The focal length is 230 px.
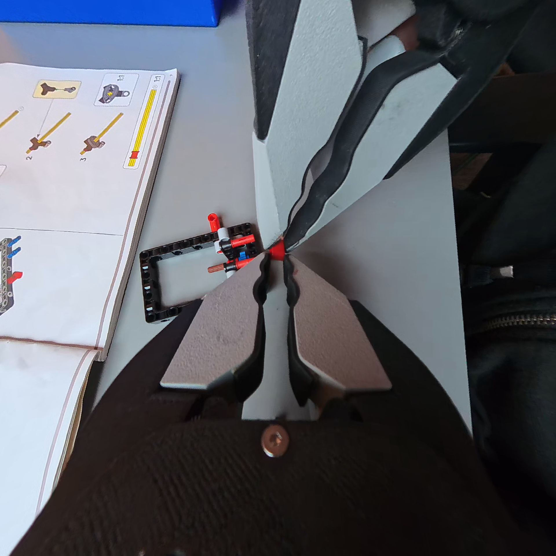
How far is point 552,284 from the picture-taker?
129mm

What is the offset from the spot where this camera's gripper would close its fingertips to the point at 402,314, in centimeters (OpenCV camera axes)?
(8.8, 4.1, 1.2)

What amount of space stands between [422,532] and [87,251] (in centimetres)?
23.1

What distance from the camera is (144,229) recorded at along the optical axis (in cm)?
19.1

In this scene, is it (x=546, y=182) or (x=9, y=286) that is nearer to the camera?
(x=546, y=182)

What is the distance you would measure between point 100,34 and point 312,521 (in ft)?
1.399

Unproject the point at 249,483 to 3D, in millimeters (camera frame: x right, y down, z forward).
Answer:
(-5, 39, 44)

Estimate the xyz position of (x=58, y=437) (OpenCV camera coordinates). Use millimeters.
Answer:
(-131, 96, 139)

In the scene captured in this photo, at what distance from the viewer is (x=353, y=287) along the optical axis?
170 mm

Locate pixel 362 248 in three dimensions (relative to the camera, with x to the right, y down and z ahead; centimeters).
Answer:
(6.5, -2.2, 17.8)

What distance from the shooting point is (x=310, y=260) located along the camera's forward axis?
17.7 cm

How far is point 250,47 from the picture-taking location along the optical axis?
70mm

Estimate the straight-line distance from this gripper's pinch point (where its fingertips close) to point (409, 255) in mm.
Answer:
102

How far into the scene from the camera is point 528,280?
0.138 m

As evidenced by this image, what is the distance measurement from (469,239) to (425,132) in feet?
0.404

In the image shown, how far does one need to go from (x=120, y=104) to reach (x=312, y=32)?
0.791 ft

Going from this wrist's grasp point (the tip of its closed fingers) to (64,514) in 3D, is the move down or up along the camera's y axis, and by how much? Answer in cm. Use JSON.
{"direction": "down", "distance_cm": 5.9}

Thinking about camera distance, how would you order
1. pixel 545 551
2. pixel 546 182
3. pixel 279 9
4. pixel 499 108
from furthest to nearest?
pixel 499 108 → pixel 546 182 → pixel 545 551 → pixel 279 9

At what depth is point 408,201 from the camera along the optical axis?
0.616 ft

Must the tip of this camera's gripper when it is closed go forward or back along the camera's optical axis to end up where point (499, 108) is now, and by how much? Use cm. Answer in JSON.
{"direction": "forward", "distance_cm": 9.8}

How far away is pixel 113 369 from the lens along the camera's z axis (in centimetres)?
16.1

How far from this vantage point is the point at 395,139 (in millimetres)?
96

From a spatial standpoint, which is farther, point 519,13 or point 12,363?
point 12,363

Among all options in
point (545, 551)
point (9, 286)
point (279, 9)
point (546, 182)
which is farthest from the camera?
point (9, 286)

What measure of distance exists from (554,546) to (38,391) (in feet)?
0.992

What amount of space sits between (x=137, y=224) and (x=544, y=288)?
0.271m
